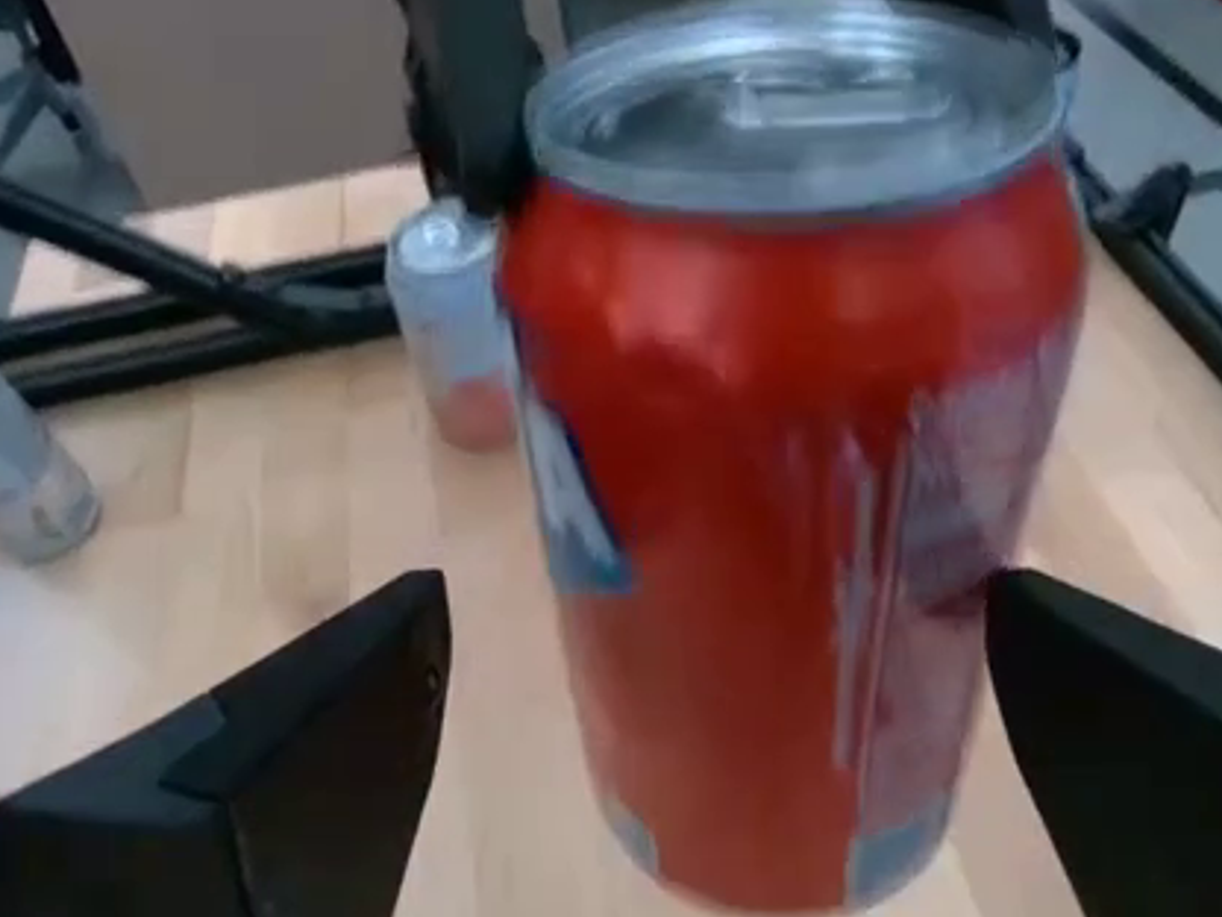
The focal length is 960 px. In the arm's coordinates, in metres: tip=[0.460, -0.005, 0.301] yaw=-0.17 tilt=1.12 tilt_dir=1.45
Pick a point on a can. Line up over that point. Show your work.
Can: pixel (794, 442)
Spot straight below the gripper: (725, 633)
Offset right in the image: about 0.006 m
Offset up in the image: about -0.001 m
Image right, in the arm's axes = (cos(yaw), sin(yaw)) = (cos(-0.17), sin(-0.17)) = (0.986, -0.169)
Image up, in the arm's axes = (-sin(yaw), cos(yaw)) = (0.169, 0.986)
Move = offset right * image right + offset up * image up = 0.006 * (0.986, -0.169) + (-0.001) * (0.169, 0.986) = (0.006, -0.002) m
New position = tip + move = (0.460, -0.005) + (0.006, -0.002) = (0.466, -0.007) m
Distance to move = sqrt(0.006^2 + (-0.002)^2) = 0.006 m
Lined up already (within 0.02 m)? 0.006 < 0.02, so yes
